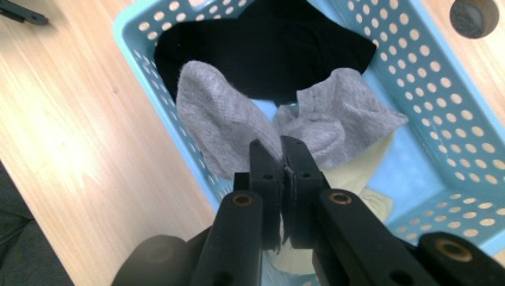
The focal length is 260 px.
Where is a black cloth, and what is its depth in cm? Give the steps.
Location: (268, 48)
Endpoints: (154, 53), (374, 53)
Apparent span = 374 − 154 = 220 px
Physical span ≈ 20.8 cm
Depth = focal length × physical span / apparent span = 260 × 20.8 / 220 = 24.6 cm
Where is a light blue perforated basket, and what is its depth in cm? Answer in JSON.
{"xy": [453, 95], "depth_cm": 20.1}
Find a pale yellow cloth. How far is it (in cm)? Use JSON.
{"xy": [357, 173], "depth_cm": 26.1}
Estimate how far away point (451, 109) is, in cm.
20.9
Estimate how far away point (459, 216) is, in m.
0.223
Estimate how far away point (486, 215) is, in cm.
20.6
